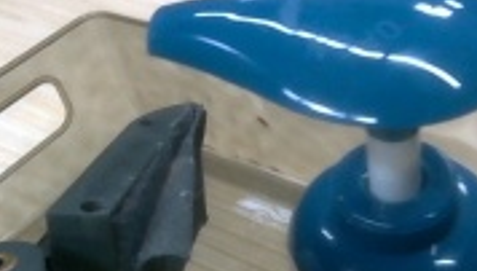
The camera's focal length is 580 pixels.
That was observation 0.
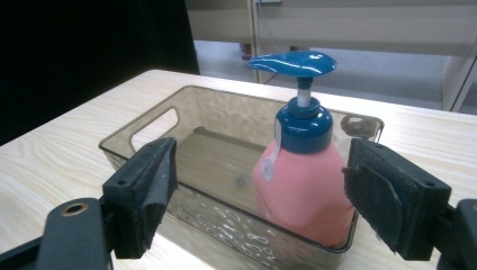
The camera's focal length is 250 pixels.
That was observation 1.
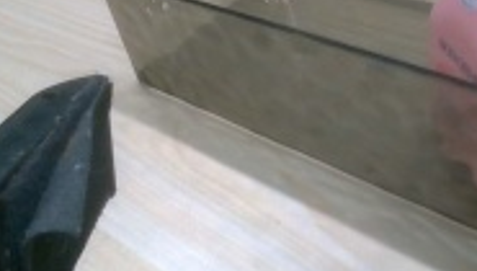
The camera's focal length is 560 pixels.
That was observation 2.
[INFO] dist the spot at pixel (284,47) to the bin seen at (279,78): 2cm
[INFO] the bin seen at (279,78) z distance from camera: 24cm
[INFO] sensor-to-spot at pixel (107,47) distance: 38cm
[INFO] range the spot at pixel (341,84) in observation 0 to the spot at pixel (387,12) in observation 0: 1cm
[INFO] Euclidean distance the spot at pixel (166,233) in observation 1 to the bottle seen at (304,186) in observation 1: 17cm
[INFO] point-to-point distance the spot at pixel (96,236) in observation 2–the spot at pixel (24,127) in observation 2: 19cm
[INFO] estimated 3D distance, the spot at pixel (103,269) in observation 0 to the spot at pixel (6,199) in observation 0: 24cm
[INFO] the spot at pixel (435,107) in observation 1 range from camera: 145cm
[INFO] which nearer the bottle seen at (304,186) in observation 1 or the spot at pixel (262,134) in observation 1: the bottle seen at (304,186) in observation 1
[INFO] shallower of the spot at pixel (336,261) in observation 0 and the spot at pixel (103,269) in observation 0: the spot at pixel (103,269) in observation 0
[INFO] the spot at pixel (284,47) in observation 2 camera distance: 23cm
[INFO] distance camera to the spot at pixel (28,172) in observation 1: 37cm
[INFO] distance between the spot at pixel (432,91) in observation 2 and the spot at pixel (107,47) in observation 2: 25cm
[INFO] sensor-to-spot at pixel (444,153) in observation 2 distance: 20cm
